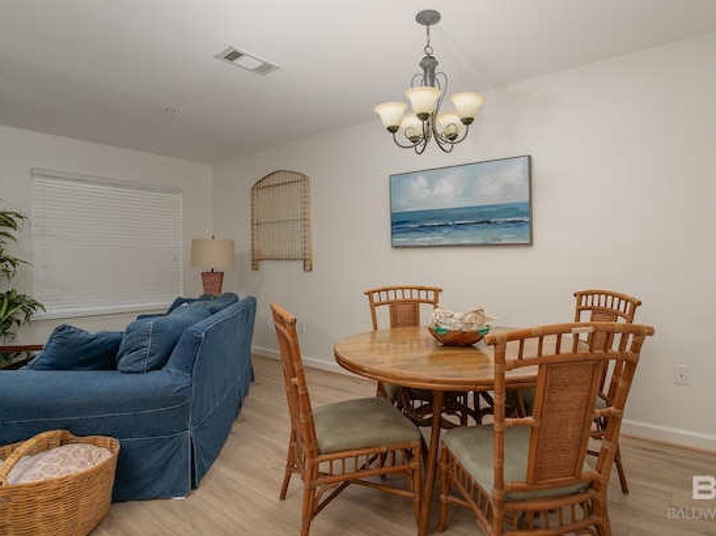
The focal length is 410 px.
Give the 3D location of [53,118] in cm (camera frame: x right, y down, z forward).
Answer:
(-274, -135, 384)

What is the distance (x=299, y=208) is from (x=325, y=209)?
40 cm

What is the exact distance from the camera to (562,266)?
9.15 ft

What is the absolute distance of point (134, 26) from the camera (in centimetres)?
234

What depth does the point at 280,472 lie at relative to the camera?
2288 millimetres

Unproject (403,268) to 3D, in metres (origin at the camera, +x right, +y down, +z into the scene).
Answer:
(0.42, 0.01, 3.67)

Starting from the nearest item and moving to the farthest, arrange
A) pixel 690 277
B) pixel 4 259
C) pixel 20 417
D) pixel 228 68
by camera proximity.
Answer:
1. pixel 20 417
2. pixel 690 277
3. pixel 228 68
4. pixel 4 259

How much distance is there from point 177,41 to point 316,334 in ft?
9.41

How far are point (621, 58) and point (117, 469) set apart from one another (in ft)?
12.2

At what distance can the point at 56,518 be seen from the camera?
1.68m

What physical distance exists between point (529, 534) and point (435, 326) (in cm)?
92

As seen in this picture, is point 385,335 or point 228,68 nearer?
point 385,335

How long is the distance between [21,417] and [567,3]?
3330mm

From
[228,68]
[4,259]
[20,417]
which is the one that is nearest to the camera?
[20,417]

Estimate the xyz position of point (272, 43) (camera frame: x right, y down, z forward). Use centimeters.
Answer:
(-51, -136, 249)

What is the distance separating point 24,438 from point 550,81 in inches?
145

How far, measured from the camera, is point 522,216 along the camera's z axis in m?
2.93

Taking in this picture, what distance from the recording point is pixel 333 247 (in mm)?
4236

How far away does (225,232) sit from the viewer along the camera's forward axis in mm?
5484

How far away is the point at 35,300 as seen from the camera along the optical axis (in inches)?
168

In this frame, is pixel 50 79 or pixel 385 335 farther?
pixel 50 79

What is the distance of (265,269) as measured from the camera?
16.3ft

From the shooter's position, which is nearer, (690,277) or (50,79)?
(690,277)
